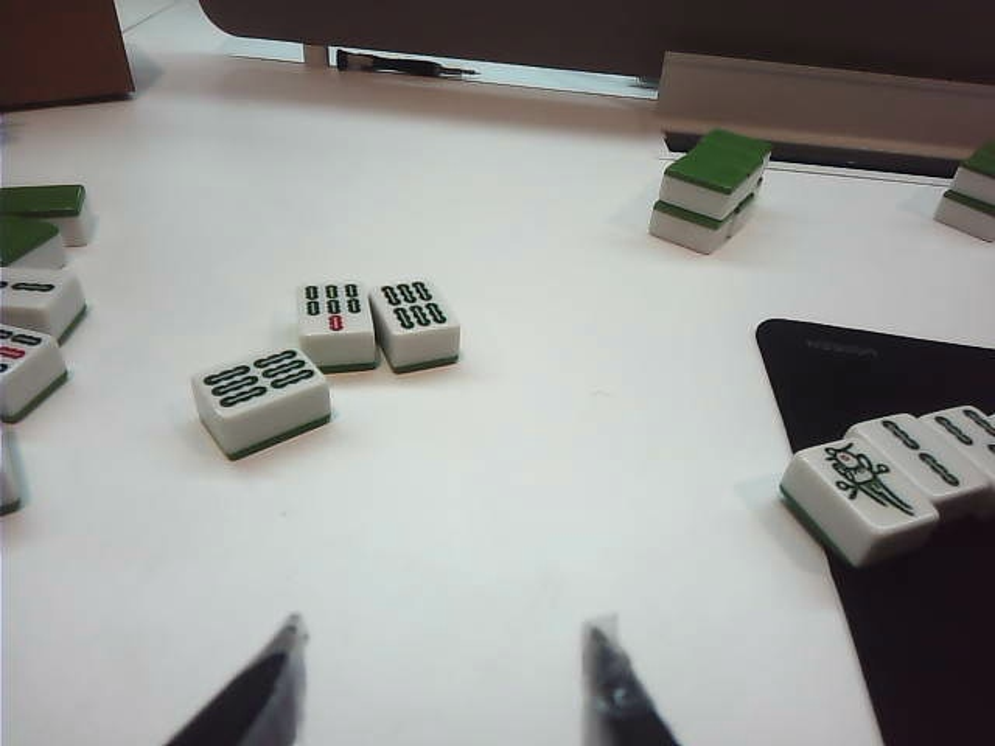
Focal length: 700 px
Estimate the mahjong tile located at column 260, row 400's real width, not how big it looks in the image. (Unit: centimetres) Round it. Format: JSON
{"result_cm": 5}
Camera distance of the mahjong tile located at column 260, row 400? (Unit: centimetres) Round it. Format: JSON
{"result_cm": 27}
